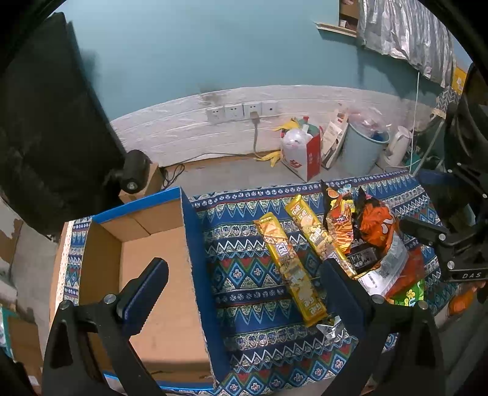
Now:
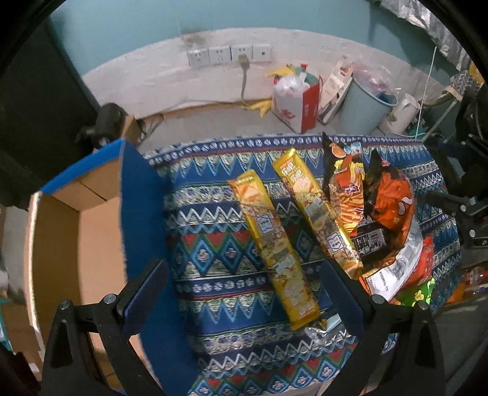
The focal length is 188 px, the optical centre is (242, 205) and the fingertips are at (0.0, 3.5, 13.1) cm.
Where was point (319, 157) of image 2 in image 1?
[319, 199]
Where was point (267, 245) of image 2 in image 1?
[284, 263]
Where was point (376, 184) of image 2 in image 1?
[361, 213]
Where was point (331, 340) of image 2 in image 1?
[340, 337]
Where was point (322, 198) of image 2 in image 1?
[322, 228]
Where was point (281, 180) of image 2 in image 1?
[291, 219]
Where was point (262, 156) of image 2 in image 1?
[277, 202]
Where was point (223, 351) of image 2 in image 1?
[252, 347]
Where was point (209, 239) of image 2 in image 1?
[241, 262]
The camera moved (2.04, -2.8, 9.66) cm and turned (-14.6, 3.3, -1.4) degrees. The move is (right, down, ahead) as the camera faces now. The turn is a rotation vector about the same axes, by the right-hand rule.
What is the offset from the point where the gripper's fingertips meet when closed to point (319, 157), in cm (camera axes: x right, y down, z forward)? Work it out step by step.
Match in image 1: (319, 199)
Lens distortion: small
Without the rotation = (319, 199) rotated by (14.6, -3.3, 1.4) degrees = (310, 152)
Disparity in x = 310 - 319 = -9 px, too small to triangulate
Estimated depth: about 29.5 cm
Right of the camera: about 13.0 cm
Down from the camera: about -8.2 cm
Offset = (right, down, depth) - fingertips = (13.0, -8.2, 29.5) - (0.0, 3.5, 13.1) = (13.0, -11.7, 16.4) cm
If I closed now, would that point be between the fingertips? no
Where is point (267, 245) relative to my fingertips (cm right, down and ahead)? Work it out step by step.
Match in image 1: (284, 263)
Lens distortion: too large to triangulate
Estimated depth: about 22.3 cm
Right of the camera = (x - centre x) * depth / focal length = (267 - 242) * 22.3 / 188 = 3.0 cm
Down from the camera = (y - centre y) * depth / focal length = (245 - 205) * 22.3 / 188 = 4.7 cm
Offset = (right, down, depth) - fingertips = (3.0, 4.7, 22.3) - (0.0, 3.5, 13.1) = (3.0, 1.2, 9.2) cm
If I closed now, would that point be between the fingertips? no
